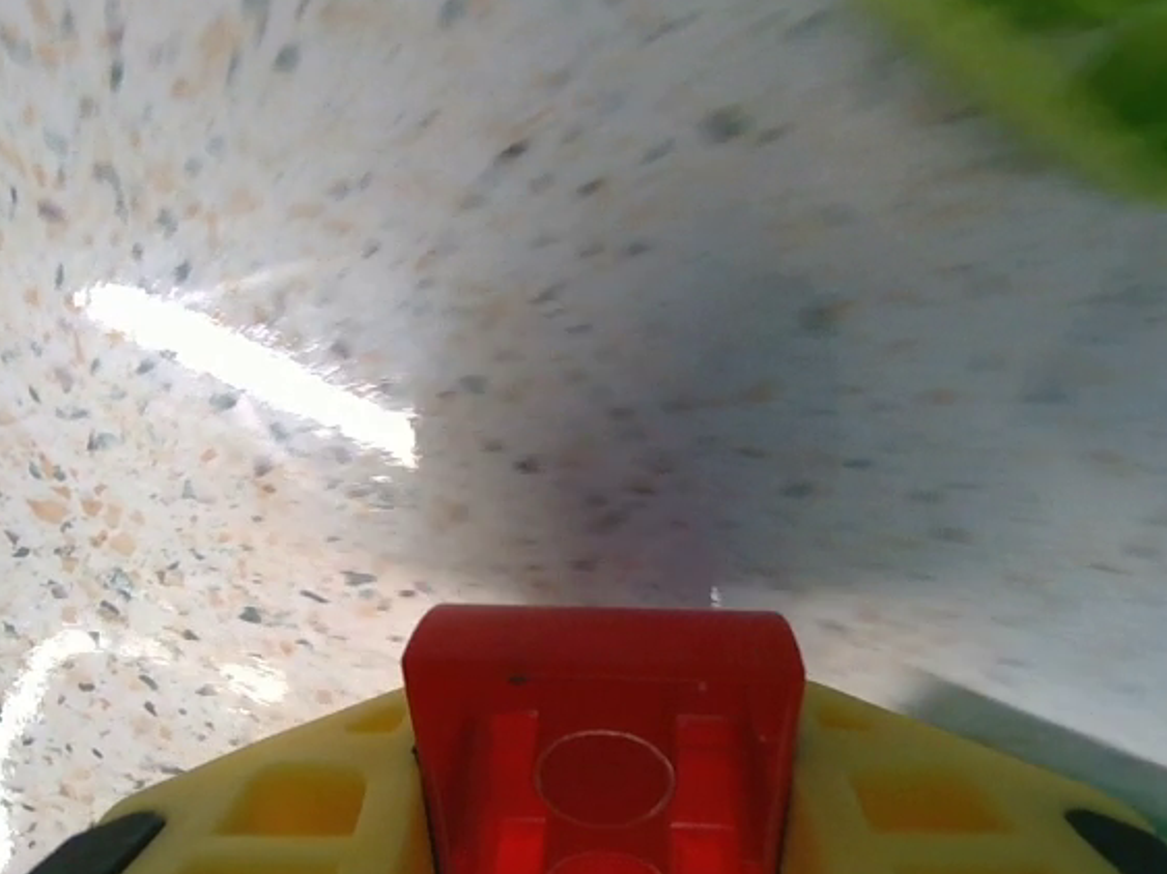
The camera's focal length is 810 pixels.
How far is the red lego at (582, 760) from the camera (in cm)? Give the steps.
Physical size ≈ 3.3 cm
Endpoints: (419, 760), (792, 760)
Size in pixels = 792 - 419 = 373 px
Depth = focal length × physical size / size in pixels = 810 × 3.3 / 373 = 7.2 cm
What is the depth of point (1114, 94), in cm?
6.6
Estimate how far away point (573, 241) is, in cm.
9.2
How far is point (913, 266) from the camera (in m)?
0.091
